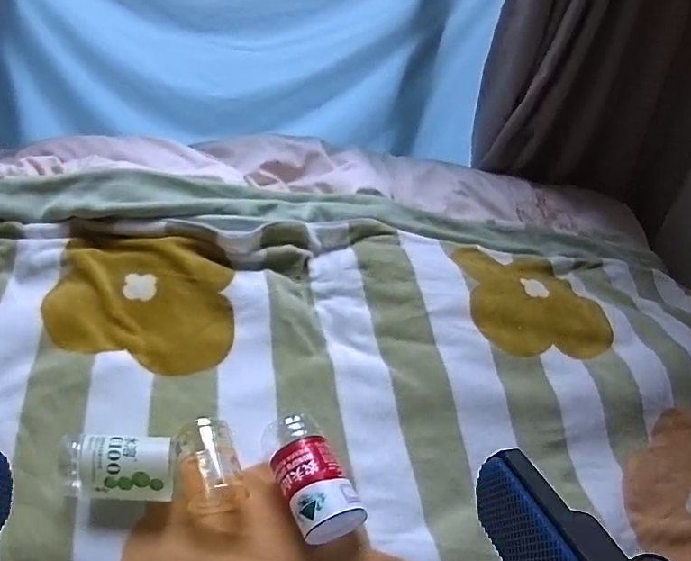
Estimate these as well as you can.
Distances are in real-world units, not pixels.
Q1. distance the point at (333, 301) and the point at (656, 212)
A1. 1005 millimetres

Q2. Can you tell how far the point at (57, 404) is from the camera?
A2. 524 millimetres

Q3. Estimate how far from the lens the point at (333, 301) is.
A3. 755 millimetres

Q4. Does the camera see the point at (499, 507) from a shorter distance than the point at (688, 132)? (yes/no)
A4. Yes

Q5. Is the point at (559, 555) set back farther from the camera than the point at (656, 212)? (yes/no)
A5. No

Q6. In the actual world, the point at (559, 555) is how far from the point at (57, 404)?
A6. 567 millimetres

Q7. Depth to the point at (204, 340), please.
A7. 649 millimetres

